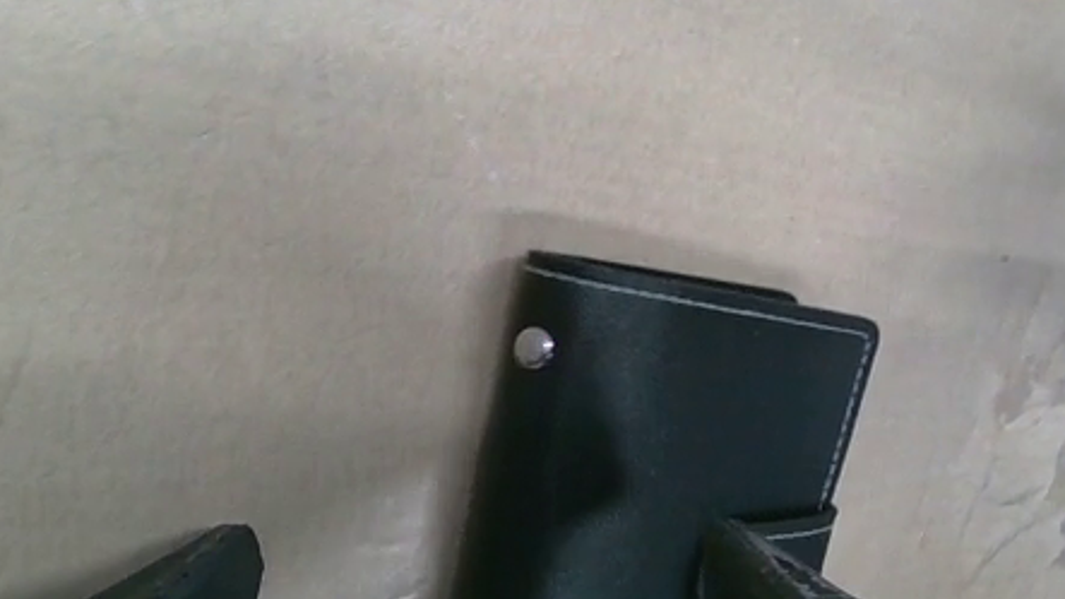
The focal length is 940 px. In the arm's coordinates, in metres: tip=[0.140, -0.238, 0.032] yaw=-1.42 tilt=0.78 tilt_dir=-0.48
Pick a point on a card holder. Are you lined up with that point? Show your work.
Card holder: pixel (667, 402)
Where the gripper would land, going straight down: (417, 501)
Offset right in the picture ~ 0.041 m
Offset up in the picture ~ 0.017 m
Picture right, in the arm's axes = (cos(yaw), sin(yaw)) = (cos(-1.42), sin(-1.42)) = (0.150, -0.989)
Picture up, in the arm's axes = (-sin(yaw), cos(yaw)) = (0.989, 0.150)
Move = offset right * picture right + offset up * picture up = 0.041 * (0.150, -0.989) + 0.017 * (0.989, 0.150) = (0.023, -0.038) m
Goal = tip + move = (0.140, -0.238) + (0.023, -0.038) = (0.163, -0.276) m
Length of the move = sqrt(0.023**2 + (-0.038)**2) = 0.044 m
Lined up (within 0.02 m)? 0.044 >= 0.02, so no
